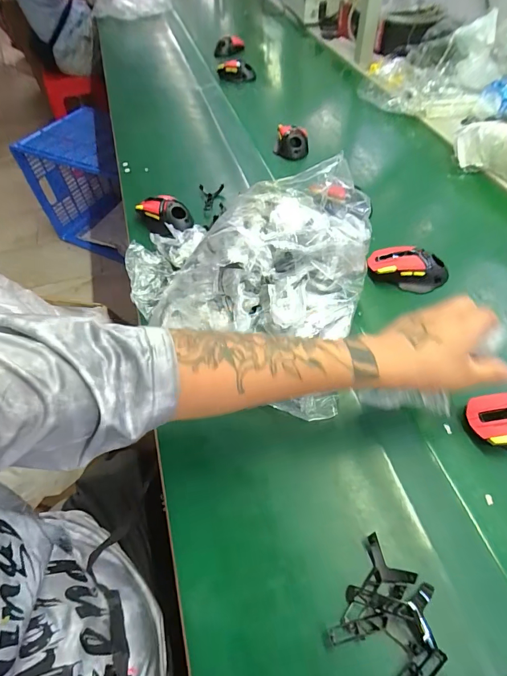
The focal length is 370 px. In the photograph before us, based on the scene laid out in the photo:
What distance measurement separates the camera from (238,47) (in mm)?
1073

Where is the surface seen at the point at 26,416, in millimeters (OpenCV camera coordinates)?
(-155, 53, 252)

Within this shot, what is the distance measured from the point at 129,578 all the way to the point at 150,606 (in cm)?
3.8

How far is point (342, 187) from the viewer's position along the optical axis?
447 millimetres

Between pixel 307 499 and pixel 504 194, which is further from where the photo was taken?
pixel 504 194

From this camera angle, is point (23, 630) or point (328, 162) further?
point (328, 162)

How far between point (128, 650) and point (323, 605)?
0.618 ft

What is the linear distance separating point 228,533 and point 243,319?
237mm

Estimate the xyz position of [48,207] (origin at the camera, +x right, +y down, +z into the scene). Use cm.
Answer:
(-89.5, -56.7, 160.8)

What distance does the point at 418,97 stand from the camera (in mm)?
786

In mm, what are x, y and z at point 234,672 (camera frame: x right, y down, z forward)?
(-16, 295, 326)

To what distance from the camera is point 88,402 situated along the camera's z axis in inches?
11.28

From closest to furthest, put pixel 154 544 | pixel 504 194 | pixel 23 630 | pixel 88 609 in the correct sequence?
1. pixel 23 630
2. pixel 88 609
3. pixel 154 544
4. pixel 504 194

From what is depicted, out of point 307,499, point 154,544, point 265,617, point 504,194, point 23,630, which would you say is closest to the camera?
point 23,630

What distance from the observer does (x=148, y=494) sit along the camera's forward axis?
0.47 meters

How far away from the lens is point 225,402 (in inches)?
13.56

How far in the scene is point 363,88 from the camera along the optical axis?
33.03 inches

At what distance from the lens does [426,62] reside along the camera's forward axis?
854 millimetres

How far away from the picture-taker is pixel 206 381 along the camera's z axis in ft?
1.08

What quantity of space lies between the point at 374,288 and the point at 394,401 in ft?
0.70

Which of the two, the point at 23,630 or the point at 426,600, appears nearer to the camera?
the point at 23,630

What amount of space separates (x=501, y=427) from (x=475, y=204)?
1.659ft

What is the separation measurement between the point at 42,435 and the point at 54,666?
165 mm
